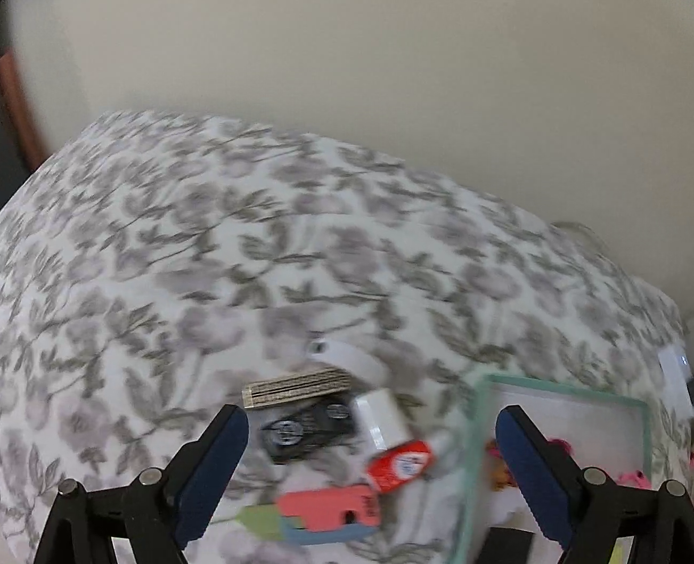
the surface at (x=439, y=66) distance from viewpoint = 33.9 centimetres
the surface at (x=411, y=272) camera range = 32.9 centimetres
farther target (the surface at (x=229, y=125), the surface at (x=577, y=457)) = the surface at (x=229, y=125)
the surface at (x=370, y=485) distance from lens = 21.2 centimetres
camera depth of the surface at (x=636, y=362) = 29.0 centimetres
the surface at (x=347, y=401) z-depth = 24.2 centimetres
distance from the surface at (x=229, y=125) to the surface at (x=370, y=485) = 53.4 centimetres
